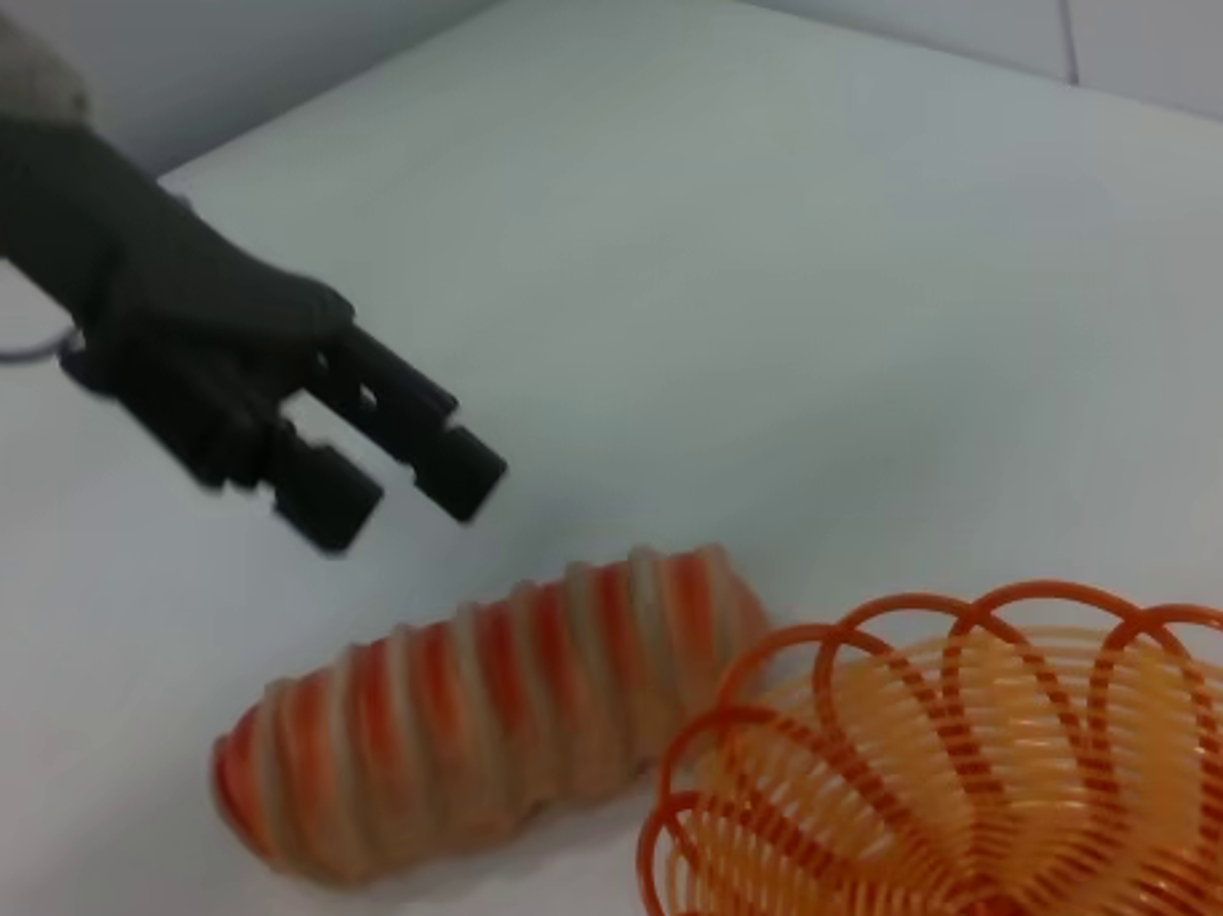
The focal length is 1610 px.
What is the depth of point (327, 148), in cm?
83.9
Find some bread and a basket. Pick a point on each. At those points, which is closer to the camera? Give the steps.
Bread: pixel (487, 735), depth ≈ 39.9 cm
Basket: pixel (1050, 815), depth ≈ 34.7 cm
Compare the depths: 34.7 < 39.9
Closer: basket
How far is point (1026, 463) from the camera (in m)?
0.45
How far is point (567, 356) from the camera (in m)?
0.58
